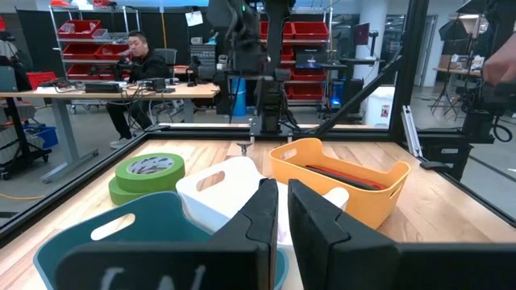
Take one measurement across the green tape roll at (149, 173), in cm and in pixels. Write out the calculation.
Actual size: about 11.1 cm
Opposite edges: (116, 176), (183, 170)
Apparent size = sqrt((183 - 116)^2 + (176 - 170)^2) = 67 px
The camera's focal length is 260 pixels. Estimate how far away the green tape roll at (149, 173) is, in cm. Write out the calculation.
Depth = focal length * actual size / apparent size = 260 * 11.1 / 67 = 43.1 cm
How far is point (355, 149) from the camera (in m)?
0.695
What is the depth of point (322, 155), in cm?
52.4
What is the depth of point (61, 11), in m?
3.993
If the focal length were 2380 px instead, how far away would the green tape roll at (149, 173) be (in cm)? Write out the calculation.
Depth = focal length * actual size / apparent size = 2380 * 11.1 / 67 = 394.3 cm
